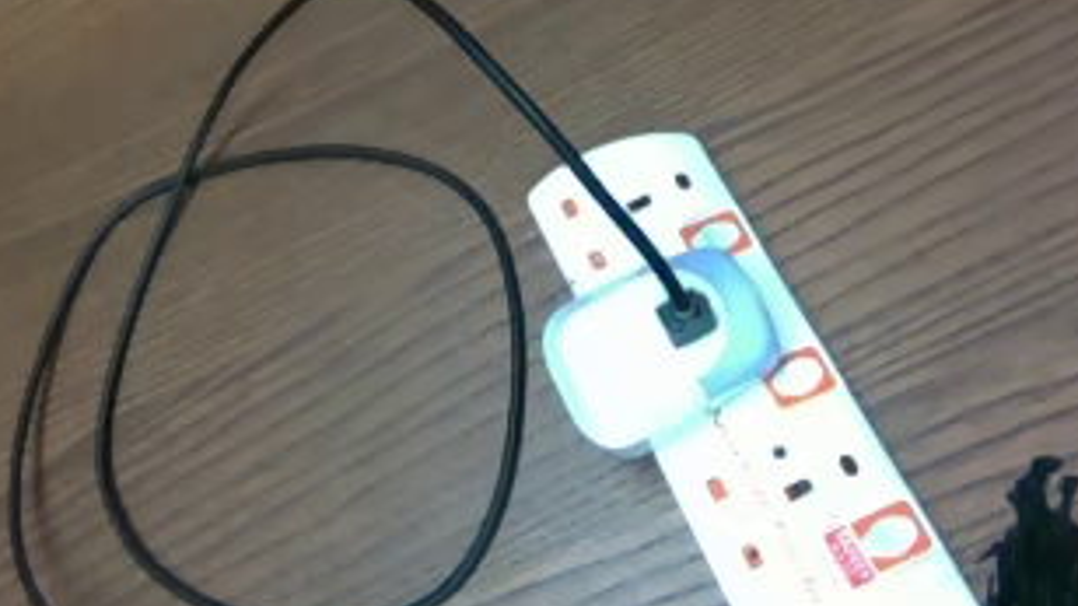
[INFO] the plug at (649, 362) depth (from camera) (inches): 14
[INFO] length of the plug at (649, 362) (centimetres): 7
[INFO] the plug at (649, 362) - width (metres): 0.05
